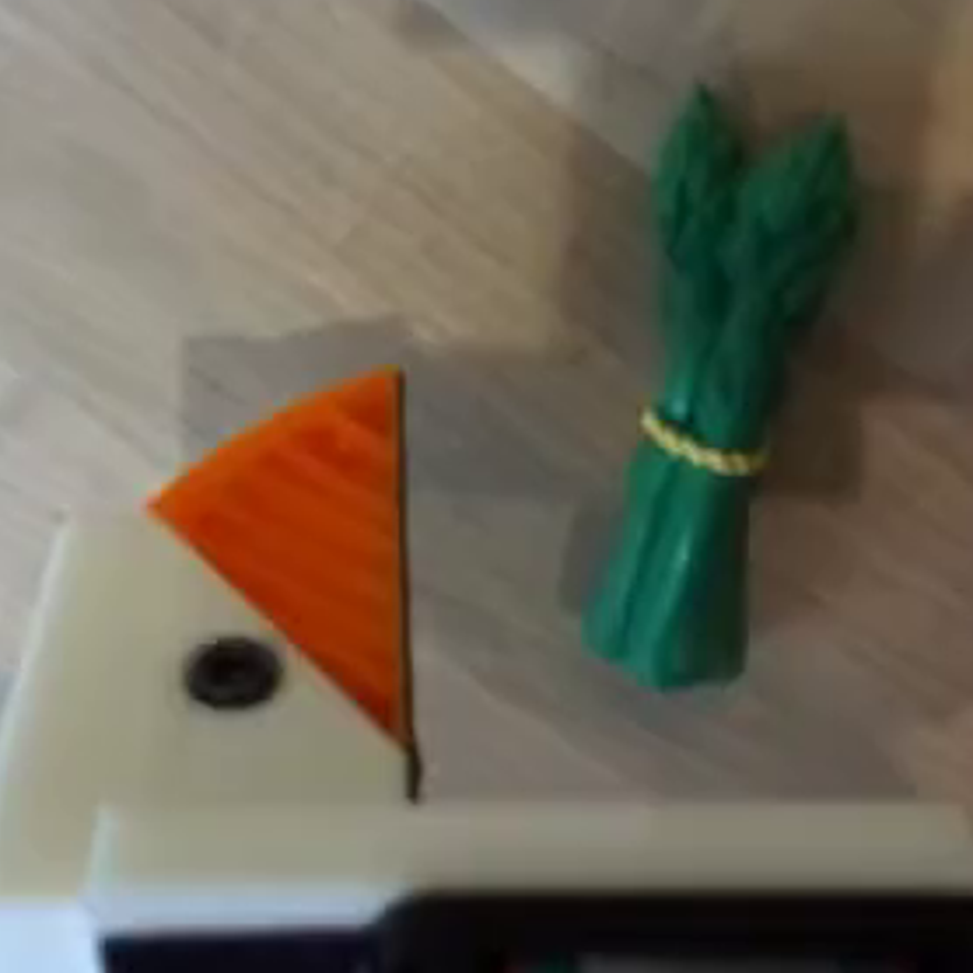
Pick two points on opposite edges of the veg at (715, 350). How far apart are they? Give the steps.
Real span ≈ 9.1 cm
Endpoints: (636, 679), (766, 145)
Span in the image = √((766 - 636)² + (679 - 145)²) = 550 px
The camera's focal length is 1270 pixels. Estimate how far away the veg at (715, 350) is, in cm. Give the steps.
Distance from the camera = focal length · real span / span in the image = 1270 · 9.1 / 550 = 21.0 cm
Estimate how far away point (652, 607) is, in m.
0.211
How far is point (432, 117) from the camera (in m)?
0.214
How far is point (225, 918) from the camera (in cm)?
9.4
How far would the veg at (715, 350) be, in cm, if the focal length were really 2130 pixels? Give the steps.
Distance from the camera = focal length · real span / span in the image = 2130 · 9.1 / 550 = 35.2 cm
